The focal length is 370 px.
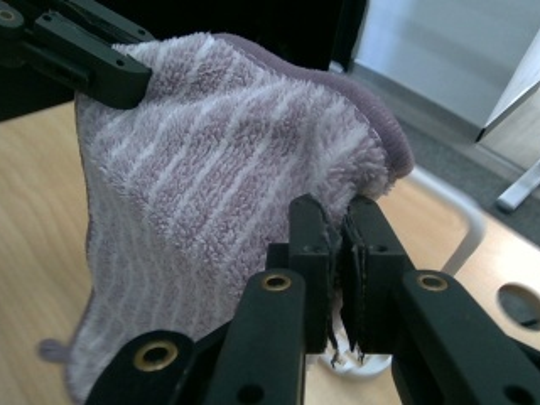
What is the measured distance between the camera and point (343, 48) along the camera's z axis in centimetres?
182.8

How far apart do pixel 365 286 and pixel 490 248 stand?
0.38 meters

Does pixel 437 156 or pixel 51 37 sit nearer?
pixel 51 37

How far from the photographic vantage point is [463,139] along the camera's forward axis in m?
1.56

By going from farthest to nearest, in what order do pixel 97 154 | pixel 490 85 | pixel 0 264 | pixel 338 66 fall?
pixel 338 66, pixel 490 85, pixel 0 264, pixel 97 154

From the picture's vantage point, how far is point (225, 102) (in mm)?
136

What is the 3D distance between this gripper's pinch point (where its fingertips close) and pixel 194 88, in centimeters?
7.5

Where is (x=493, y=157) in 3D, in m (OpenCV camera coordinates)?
(0.950, -0.190, 1.482)

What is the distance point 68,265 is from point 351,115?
12.87 inches

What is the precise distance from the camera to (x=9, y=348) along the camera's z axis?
0.29 metres

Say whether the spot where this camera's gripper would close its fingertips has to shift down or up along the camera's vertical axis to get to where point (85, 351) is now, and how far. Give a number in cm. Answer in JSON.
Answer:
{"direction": "down", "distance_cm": 10.1}

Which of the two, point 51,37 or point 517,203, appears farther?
point 517,203

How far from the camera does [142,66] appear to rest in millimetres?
146

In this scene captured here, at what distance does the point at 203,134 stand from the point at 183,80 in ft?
0.08

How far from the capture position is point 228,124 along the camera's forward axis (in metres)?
0.13

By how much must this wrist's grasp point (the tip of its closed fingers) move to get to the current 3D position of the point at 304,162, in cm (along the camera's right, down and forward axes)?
(-0.7, -1.9, 0.1)

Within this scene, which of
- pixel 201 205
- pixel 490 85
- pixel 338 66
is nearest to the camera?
pixel 201 205

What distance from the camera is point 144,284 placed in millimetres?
164

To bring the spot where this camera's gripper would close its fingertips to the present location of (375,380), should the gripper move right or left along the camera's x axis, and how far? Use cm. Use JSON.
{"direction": "right", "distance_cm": 6.6}

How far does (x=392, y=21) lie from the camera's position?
1.57 m

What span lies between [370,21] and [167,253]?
180.5 centimetres

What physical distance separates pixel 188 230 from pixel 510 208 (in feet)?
4.73

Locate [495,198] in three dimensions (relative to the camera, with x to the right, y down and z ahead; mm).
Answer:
(854, -16, 1323)

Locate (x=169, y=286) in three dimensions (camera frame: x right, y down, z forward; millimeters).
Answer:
(-39, 32, 146)

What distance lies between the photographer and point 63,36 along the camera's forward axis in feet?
0.44

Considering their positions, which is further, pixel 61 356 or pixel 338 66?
pixel 338 66

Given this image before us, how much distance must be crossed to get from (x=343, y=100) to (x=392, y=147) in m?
0.02
